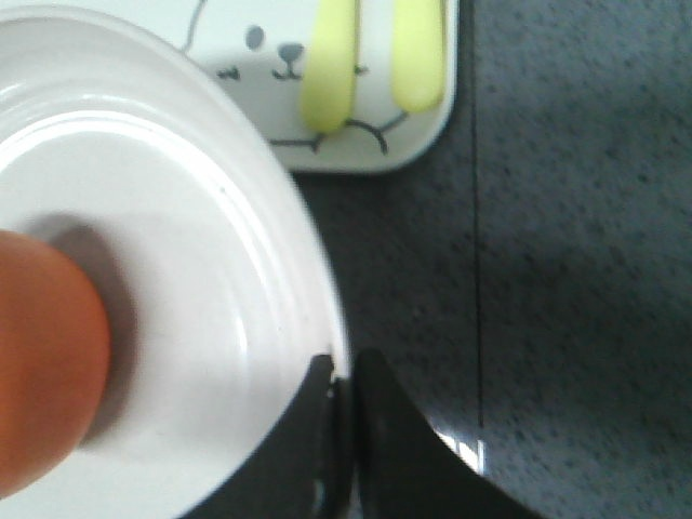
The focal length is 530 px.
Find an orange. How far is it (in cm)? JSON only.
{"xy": [54, 324], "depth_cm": 13.8}
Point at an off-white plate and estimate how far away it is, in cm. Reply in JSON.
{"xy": [133, 167], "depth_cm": 15.6}
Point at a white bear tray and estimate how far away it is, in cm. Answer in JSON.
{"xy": [251, 45], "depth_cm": 23.7}
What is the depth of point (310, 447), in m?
0.077
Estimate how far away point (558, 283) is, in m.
0.199
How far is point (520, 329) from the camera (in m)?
0.201
